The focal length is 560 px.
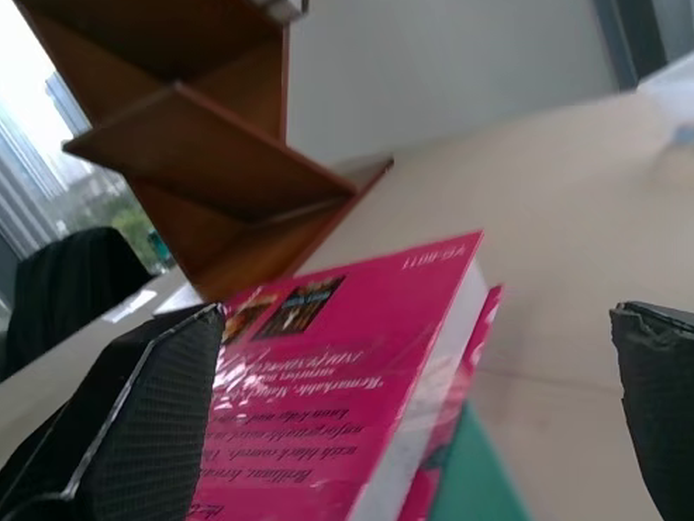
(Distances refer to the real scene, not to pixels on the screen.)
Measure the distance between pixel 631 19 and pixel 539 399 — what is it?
0.664 metres

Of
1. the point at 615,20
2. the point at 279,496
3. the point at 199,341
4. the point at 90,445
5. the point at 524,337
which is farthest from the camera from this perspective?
the point at 615,20

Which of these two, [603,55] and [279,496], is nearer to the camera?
[279,496]

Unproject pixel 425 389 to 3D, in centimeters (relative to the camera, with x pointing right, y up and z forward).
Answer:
(2.9, -4.8, 20.6)

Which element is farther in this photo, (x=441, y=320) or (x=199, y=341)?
(x=441, y=320)

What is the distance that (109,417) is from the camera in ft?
0.211

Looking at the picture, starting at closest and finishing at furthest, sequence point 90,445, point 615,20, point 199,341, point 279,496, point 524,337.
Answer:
point 90,445 < point 199,341 < point 279,496 < point 524,337 < point 615,20

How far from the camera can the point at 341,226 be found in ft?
1.989

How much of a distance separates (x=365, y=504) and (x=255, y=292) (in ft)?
0.770

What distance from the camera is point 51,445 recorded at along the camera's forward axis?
2.49 inches

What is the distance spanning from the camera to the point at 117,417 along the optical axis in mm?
65

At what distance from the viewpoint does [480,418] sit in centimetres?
23.2

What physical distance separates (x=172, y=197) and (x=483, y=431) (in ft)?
1.893

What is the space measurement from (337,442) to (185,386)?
0.386ft

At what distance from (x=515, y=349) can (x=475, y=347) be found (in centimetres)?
3.2

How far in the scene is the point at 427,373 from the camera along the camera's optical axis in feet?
0.687

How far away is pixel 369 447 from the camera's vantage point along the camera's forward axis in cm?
18.1

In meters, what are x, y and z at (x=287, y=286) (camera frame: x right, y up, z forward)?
(-0.038, -0.017, 0.359)

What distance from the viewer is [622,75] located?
2.397ft

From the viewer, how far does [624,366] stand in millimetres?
96

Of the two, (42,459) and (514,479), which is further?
(514,479)

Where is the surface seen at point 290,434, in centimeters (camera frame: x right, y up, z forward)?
(-2.1, -6.5, 20.9)

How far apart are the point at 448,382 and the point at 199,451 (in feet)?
0.494
